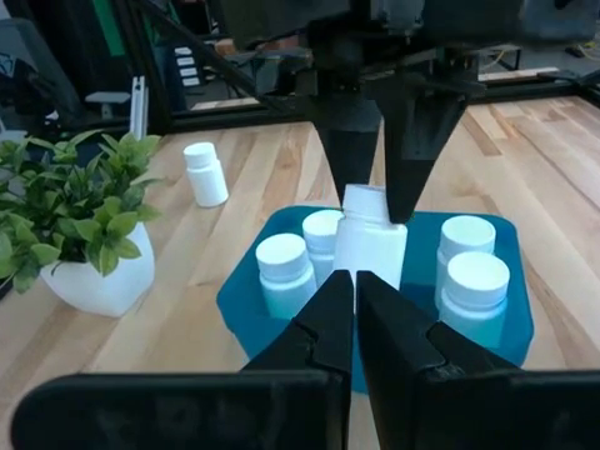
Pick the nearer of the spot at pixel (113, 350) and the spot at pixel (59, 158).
the spot at pixel (59, 158)
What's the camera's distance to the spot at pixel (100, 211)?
288 millimeters
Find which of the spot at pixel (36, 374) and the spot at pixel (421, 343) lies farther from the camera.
the spot at pixel (36, 374)
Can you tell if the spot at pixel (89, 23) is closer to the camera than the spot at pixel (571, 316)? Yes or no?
no
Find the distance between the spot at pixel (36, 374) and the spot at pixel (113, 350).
55 millimeters
